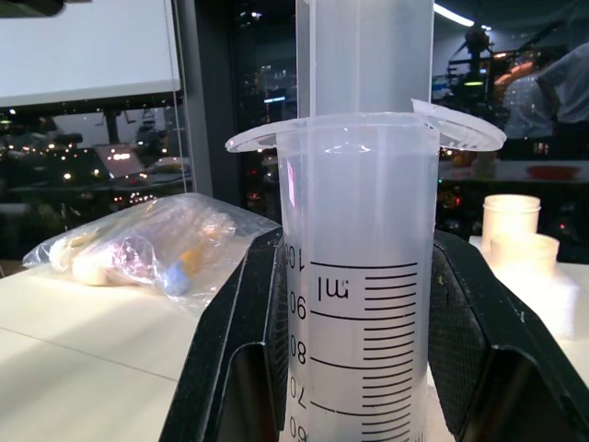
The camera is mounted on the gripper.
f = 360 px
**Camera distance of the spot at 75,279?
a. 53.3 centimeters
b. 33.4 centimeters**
a

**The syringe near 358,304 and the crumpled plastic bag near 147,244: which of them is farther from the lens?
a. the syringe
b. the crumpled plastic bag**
b

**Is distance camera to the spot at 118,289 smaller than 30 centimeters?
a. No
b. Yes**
a

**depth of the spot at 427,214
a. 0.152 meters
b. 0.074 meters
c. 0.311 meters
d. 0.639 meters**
b

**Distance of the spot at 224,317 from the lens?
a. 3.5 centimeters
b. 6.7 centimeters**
b

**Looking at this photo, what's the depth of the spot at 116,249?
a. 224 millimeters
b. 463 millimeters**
b

